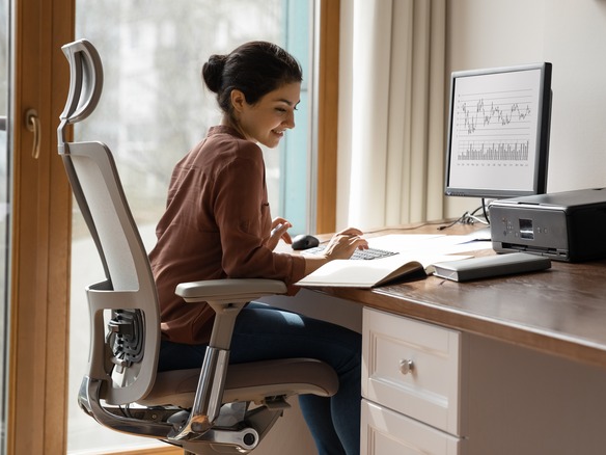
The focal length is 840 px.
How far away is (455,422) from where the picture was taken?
1.25 metres

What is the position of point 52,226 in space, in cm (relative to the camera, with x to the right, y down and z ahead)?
(-72, 0, 243)

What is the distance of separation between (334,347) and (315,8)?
1.57 meters

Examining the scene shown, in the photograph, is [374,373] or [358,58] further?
[358,58]

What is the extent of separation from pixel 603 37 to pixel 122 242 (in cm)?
130

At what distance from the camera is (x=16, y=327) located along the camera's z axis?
241 centimetres

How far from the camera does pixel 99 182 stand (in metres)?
1.54

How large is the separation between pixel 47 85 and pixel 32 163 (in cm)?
23

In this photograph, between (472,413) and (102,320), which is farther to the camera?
(102,320)

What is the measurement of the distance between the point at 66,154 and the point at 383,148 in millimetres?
1409

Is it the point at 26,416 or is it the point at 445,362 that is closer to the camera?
the point at 445,362

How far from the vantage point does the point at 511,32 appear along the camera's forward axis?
8.50 feet

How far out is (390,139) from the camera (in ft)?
9.23

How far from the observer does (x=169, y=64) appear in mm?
2619

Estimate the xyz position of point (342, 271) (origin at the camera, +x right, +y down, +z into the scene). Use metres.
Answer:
(0.08, 0.08, 1.59)

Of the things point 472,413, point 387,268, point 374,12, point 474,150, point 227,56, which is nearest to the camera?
point 472,413

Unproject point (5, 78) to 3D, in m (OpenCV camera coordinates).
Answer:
(-0.84, -0.42, 2.38)

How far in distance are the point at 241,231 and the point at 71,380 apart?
1.19 meters

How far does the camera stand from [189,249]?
169 cm

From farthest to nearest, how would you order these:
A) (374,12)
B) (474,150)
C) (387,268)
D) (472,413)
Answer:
(374,12), (474,150), (387,268), (472,413)

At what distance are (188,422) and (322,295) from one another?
2.35 ft

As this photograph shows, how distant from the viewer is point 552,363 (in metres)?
1.33

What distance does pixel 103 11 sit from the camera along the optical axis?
2495 millimetres
